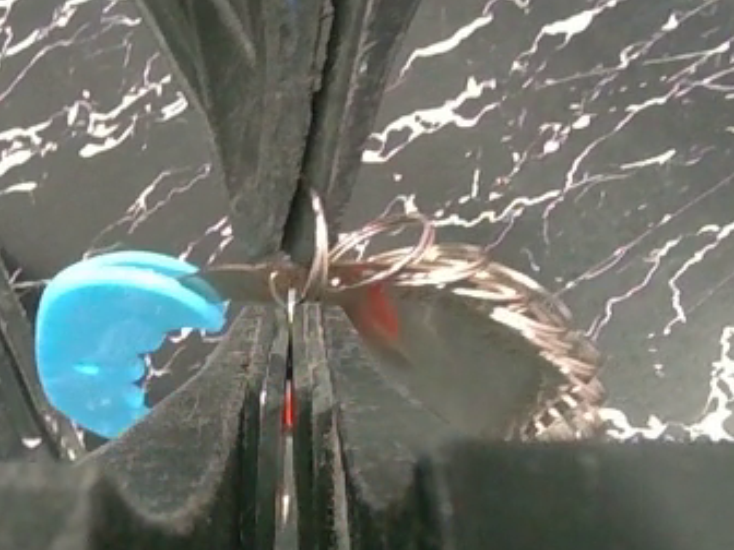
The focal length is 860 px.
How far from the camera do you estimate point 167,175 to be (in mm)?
483

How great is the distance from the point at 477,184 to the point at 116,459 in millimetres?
384

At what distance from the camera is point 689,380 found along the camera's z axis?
1.280ft

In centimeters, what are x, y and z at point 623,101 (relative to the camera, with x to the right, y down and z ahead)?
(13.6, -9.3, 45.9)

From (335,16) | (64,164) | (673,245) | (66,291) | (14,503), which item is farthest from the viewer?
(64,164)

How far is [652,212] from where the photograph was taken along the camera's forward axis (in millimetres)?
429

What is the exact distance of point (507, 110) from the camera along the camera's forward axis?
468 millimetres

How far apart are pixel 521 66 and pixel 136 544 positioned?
465 mm

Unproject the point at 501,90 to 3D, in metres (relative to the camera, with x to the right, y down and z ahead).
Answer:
(0.074, -0.102, 0.474)

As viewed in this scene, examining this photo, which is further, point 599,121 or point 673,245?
point 599,121

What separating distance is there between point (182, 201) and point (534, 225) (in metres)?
0.190

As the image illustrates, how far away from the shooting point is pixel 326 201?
0.487 feet

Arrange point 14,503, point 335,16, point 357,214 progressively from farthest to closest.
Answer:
point 357,214 > point 335,16 > point 14,503

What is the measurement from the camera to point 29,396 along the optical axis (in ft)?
1.434

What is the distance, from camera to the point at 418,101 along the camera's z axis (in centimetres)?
47.9

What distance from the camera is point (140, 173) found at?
486 mm

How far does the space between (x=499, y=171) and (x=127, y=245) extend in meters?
0.204

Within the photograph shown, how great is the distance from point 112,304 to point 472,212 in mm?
283

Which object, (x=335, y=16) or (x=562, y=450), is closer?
(x=562, y=450)

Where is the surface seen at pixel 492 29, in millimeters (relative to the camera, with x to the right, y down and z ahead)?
(73, -143, 495)

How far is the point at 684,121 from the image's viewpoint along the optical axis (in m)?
0.448

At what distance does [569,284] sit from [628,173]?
0.070 meters
